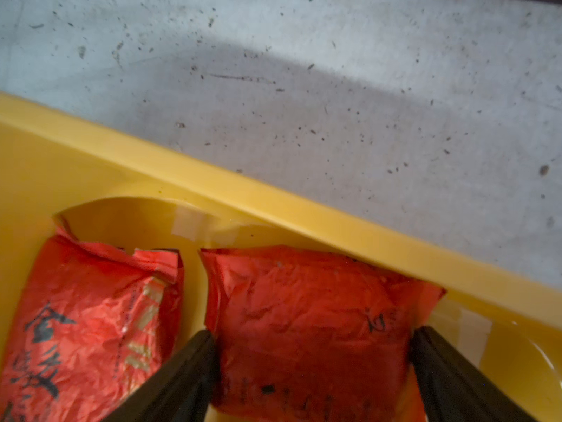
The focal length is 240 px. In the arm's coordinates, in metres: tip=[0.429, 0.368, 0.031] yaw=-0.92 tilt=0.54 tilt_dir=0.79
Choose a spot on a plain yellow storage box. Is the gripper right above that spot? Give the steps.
Plain yellow storage box: at (177, 205)
Spot straight below the gripper: (314, 341)
Gap right in the image: about -0.064 m
Gap up in the image: about 0.051 m
Image right, in the arm's axes = (cos(yaw), sin(yaw)) = (cos(-0.92), sin(-0.92)) = (0.606, -0.796)
Image up, in the arm's axes = (-sin(yaw), cos(yaw)) = (0.796, 0.606)
Move = gap right * image right + gap up * image up = -0.064 * (0.606, -0.796) + 0.051 * (0.796, 0.606) = (0.002, 0.082) m
New position = tip + move = (0.429, 0.368) + (0.002, 0.082) = (0.431, 0.450) m
Length of the move = sqrt(0.002^2 + 0.082^2) = 0.082 m
Lined up (within 0.02 m)? 0.082 >= 0.02, so no
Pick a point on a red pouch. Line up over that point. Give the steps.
Red pouch: at (313, 318)
Spot straight below the gripper: (314, 341)
Gap right in the image: about 0.001 m
Gap up in the image: about 0.014 m
Image right, in the arm's axes = (cos(yaw), sin(yaw)) = (cos(-0.92), sin(-0.92)) = (0.606, -0.796)
Image up, in the arm's axes = (-sin(yaw), cos(yaw)) = (0.796, 0.606)
Move = gap right * image right + gap up * image up = 0.001 * (0.606, -0.796) + 0.014 * (0.796, 0.606) = (0.012, 0.008) m
New position = tip + move = (0.429, 0.368) + (0.012, 0.008) = (0.441, 0.376) m
Length of the move = sqrt(0.012^2 + 0.008^2) = 0.014 m
Lined up before the move (within 0.02 m)? 0.014 < 0.02, so yes
